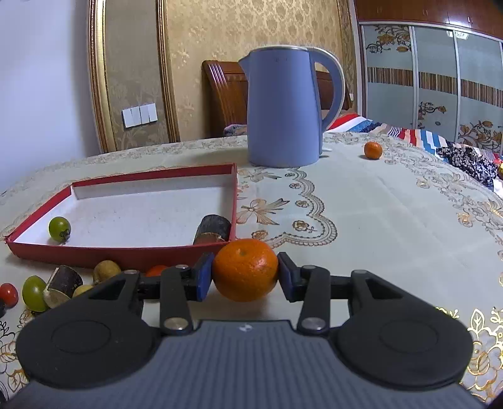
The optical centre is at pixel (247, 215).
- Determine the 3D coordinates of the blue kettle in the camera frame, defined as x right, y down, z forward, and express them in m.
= (0.071, -0.163, 0.392)
